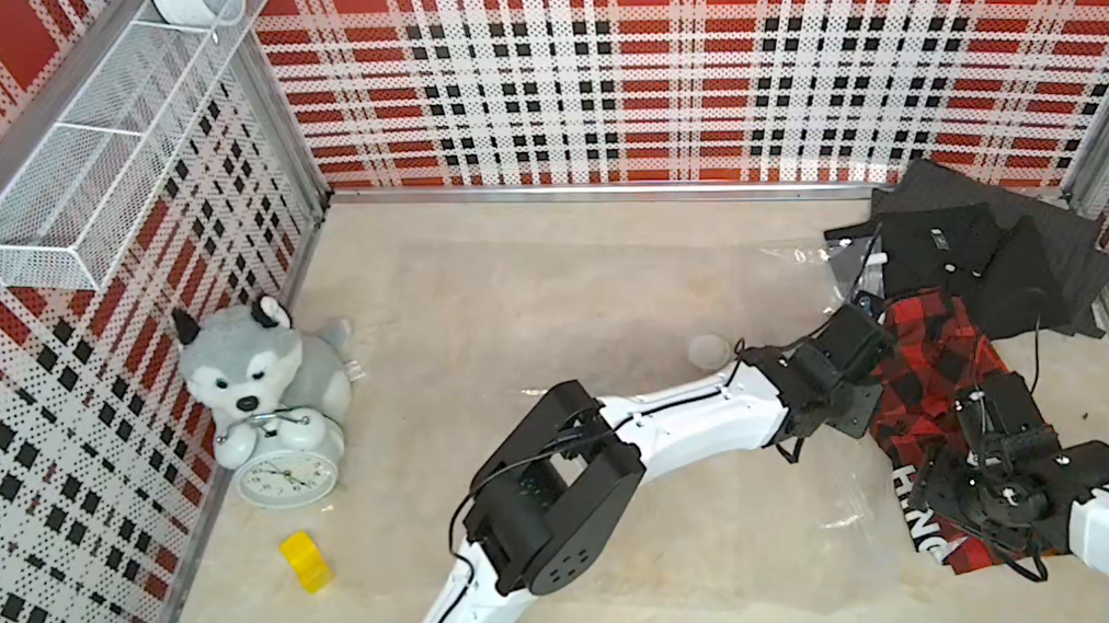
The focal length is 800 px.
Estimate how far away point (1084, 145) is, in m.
1.21
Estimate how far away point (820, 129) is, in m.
1.24
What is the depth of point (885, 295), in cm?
105.8
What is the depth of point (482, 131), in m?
1.21
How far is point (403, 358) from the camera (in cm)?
104.9
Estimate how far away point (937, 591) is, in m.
0.86
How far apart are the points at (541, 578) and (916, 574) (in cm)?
49.7
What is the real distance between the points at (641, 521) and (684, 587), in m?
0.09
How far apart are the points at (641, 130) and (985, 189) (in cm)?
53.7
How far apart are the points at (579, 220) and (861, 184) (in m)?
0.45
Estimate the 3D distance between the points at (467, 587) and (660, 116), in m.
0.78
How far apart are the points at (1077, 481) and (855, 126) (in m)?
0.73
